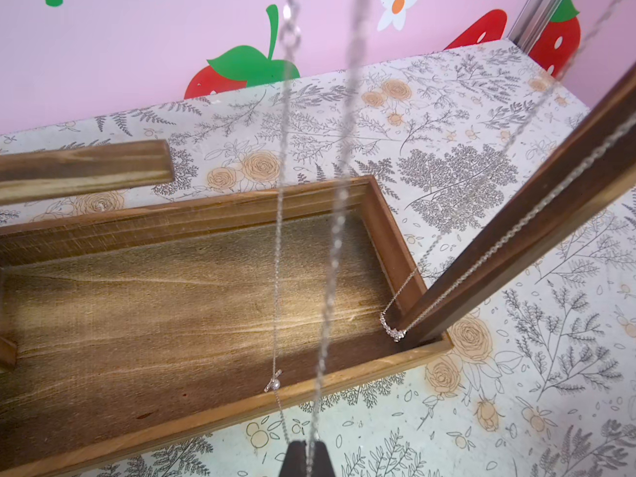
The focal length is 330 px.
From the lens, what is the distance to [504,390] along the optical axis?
9.29 inches

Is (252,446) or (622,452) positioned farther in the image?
(622,452)

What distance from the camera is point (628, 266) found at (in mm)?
318

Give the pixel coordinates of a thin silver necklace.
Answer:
(338, 216)

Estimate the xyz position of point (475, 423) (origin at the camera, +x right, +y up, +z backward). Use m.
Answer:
(0.110, -0.122, -0.221)

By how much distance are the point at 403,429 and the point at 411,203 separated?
0.193 meters

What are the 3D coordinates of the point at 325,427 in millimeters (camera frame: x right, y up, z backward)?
(5, -118, -209)

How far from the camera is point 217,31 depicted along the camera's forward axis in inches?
13.82

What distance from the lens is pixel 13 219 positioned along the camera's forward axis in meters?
0.262

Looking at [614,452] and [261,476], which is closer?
[261,476]

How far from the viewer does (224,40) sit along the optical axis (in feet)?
1.179

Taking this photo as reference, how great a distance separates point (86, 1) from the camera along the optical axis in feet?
0.938

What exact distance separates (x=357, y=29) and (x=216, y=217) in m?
0.299

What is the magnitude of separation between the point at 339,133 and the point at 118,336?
0.897ft

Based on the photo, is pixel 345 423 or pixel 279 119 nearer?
pixel 345 423

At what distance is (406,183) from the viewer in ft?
1.112

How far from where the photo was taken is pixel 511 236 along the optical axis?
132 mm

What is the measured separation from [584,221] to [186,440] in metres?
0.225
